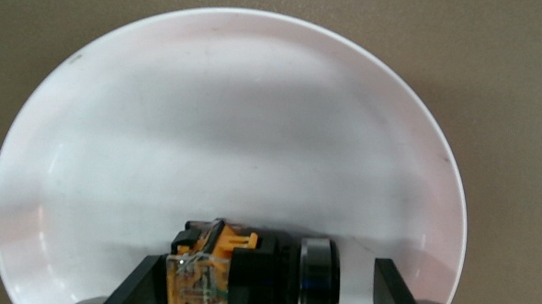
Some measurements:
The arm's lateral step to align the jaws with the orange switch at [241, 281] is 1.0 cm to the left.
The photo places the orange switch at [241, 281] at a depth of 13.2 cm.
